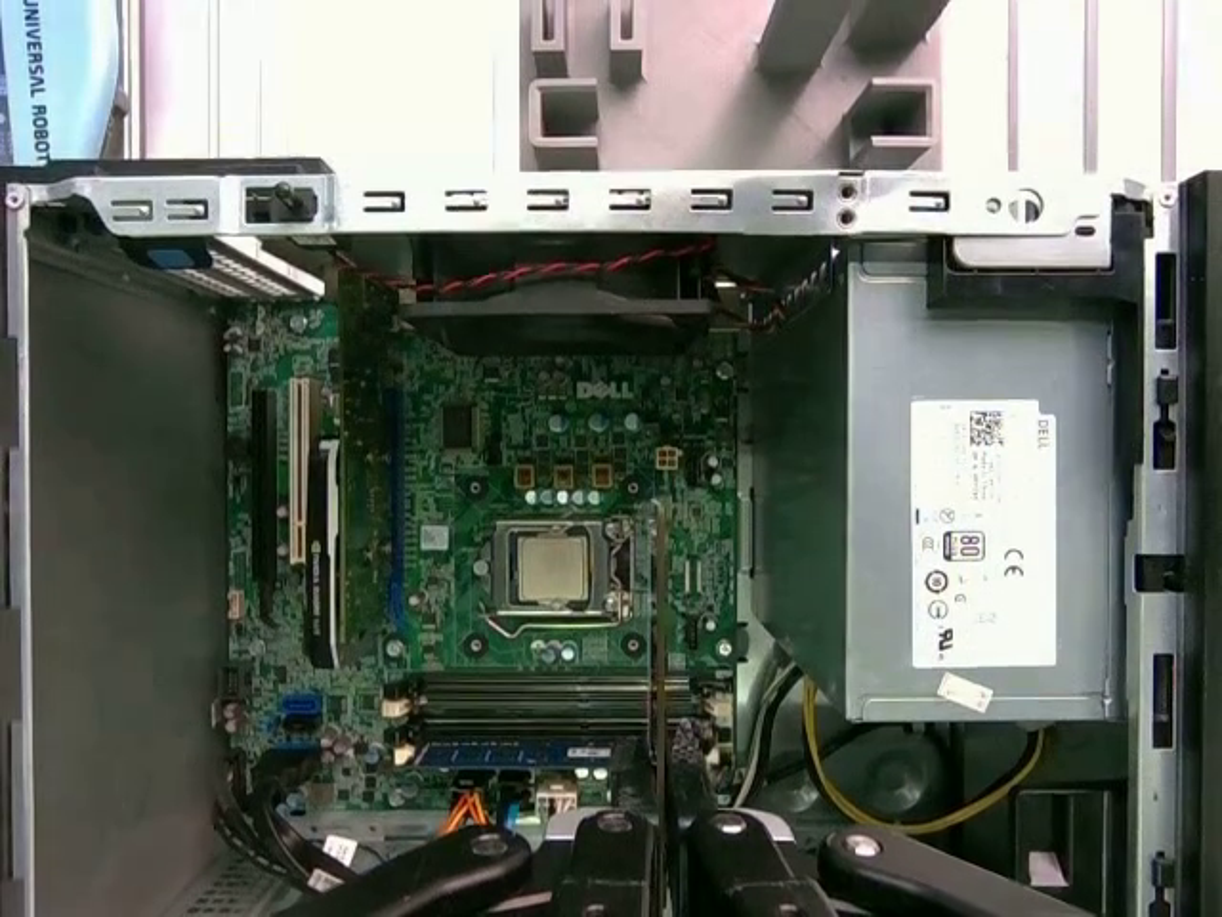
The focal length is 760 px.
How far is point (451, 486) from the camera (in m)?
0.359
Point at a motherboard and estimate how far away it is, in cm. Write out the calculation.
Position in the image: (447, 539)
Edge pixels: (230, 541), (738, 548)
Span in the image = √((738 - 230)² + (548 - 541)²) = 508 px
Physical span ≈ 24.2 cm
Distance = focal length · physical span / span in the image = 760 · 24.2 / 508 = 36.2 cm
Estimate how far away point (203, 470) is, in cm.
34.4
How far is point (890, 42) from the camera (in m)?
0.363
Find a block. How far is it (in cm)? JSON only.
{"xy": [562, 106], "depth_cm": 33.8}
